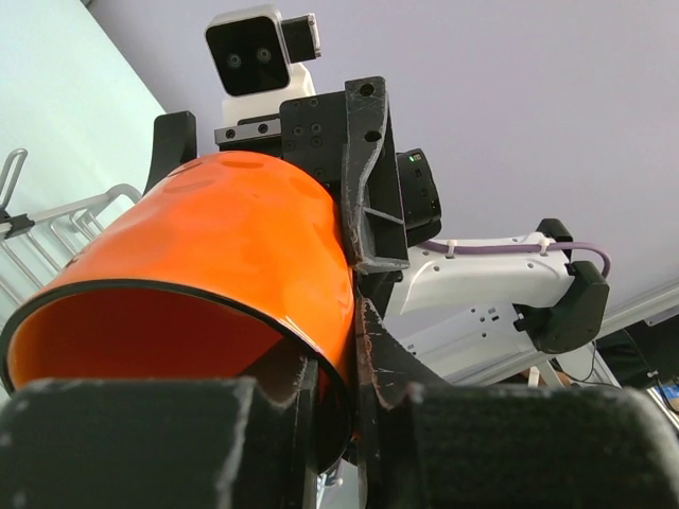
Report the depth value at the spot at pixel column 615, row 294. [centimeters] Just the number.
79.1
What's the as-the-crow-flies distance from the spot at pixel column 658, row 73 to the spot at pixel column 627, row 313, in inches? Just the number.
16.5
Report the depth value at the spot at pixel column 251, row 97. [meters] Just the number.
0.252
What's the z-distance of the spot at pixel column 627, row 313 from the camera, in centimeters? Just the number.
77.8
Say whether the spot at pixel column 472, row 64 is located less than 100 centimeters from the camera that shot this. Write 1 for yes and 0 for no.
1
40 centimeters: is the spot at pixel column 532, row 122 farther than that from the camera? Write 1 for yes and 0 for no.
1
